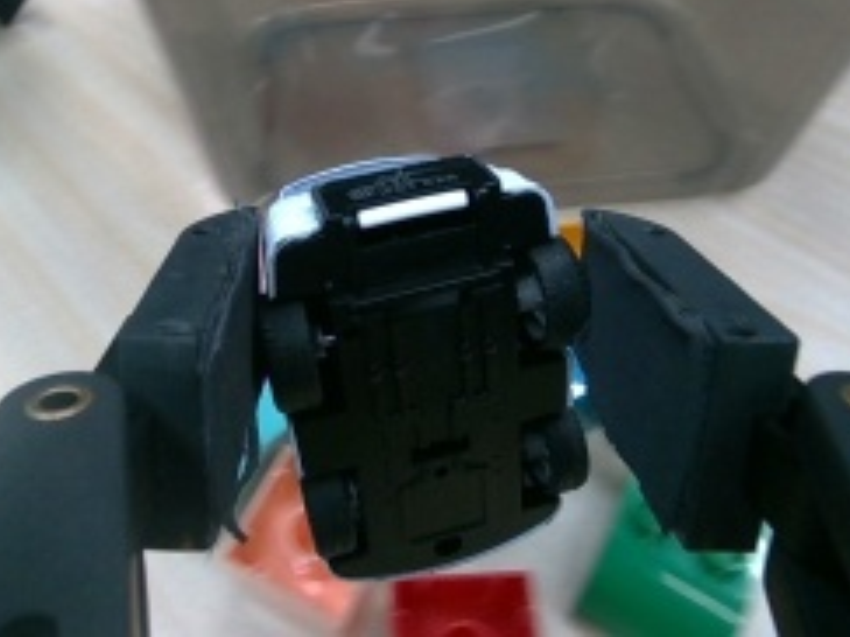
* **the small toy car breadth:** 1.5 inches
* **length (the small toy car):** 2.2 inches
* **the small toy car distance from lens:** 3.6 inches
